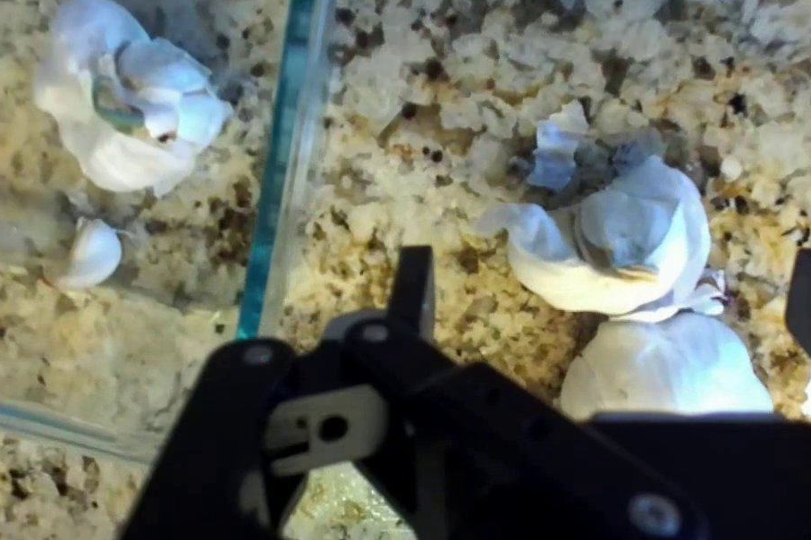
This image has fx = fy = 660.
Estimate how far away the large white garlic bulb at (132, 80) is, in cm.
18.9
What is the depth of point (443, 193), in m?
0.215
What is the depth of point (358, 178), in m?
0.217
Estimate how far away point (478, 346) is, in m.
0.220
